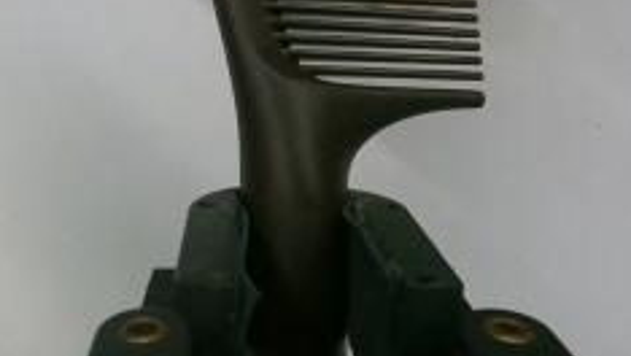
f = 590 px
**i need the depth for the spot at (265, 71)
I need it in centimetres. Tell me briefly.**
Looks like 8.2 centimeters.

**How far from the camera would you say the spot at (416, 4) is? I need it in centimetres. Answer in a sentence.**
It's roughly 9.0 centimeters from the lens.

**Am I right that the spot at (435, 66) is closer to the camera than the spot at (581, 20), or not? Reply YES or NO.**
YES

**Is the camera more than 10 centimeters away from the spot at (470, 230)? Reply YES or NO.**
YES

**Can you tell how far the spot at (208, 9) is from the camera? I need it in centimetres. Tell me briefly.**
Roughly 24.2 centimeters from the viewpoint.

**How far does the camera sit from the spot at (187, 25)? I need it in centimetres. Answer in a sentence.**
It's about 23.7 centimeters away.

